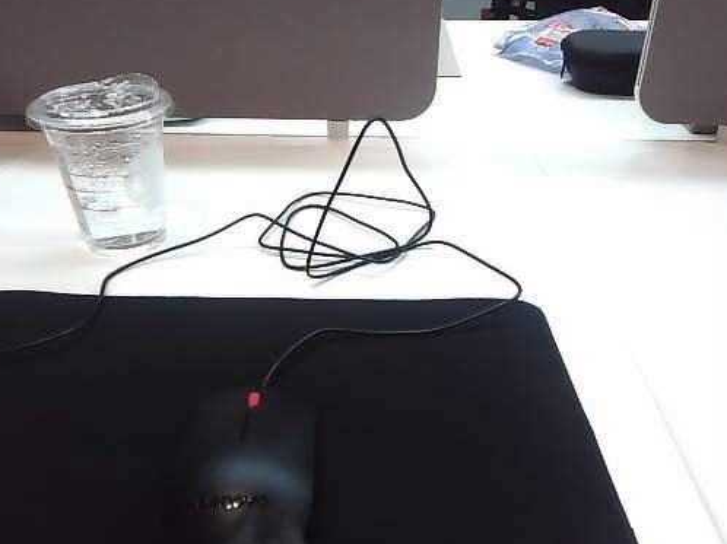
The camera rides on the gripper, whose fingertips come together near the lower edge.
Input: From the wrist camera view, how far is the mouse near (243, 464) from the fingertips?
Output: 170 millimetres
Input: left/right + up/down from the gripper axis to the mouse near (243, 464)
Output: 30 millimetres left and 116 millimetres down
